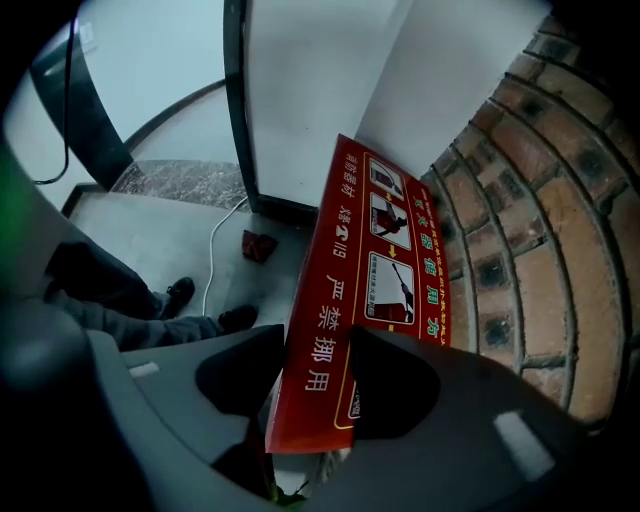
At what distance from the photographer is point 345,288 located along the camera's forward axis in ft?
0.364

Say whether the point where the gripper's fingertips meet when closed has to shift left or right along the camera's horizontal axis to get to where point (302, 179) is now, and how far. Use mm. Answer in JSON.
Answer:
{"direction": "left", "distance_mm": 62}

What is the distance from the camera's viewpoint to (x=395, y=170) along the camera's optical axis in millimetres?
183

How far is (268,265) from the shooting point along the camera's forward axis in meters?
0.732

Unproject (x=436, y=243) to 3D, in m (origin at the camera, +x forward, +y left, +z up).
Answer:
(0.157, -0.142, 0.011)

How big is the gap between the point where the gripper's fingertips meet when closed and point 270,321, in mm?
634

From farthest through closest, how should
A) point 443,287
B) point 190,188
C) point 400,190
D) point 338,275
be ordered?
point 190,188 > point 400,190 > point 443,287 > point 338,275

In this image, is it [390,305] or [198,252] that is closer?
[390,305]

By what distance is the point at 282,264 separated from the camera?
748mm

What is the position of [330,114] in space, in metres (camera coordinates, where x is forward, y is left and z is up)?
(0.338, -0.032, 0.390)

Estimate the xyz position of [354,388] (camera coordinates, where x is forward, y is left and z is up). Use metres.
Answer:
(0.087, -0.026, -0.099)

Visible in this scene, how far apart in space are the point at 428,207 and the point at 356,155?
0.398ft

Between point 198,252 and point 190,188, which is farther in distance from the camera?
point 190,188

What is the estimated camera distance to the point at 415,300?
0.411 ft

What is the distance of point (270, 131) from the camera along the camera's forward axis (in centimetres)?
40.4

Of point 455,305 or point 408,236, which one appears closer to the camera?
point 408,236

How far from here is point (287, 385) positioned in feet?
0.249

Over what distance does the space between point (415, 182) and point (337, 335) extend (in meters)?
0.230

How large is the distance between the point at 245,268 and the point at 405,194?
2.395 feet

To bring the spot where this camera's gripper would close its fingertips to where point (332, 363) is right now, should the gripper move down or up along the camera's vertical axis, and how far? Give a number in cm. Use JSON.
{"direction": "down", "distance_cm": 2.3}

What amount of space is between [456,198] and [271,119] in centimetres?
52.3

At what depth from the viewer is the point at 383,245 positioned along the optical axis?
132 mm

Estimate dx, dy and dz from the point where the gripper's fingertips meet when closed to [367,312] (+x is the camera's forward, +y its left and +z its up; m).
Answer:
(0.003, -0.044, 0.007)

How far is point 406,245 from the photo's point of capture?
14.1cm

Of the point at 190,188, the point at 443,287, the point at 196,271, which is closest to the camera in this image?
the point at 443,287

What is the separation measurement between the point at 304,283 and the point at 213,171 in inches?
48.49

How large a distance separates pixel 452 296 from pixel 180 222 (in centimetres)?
117.8
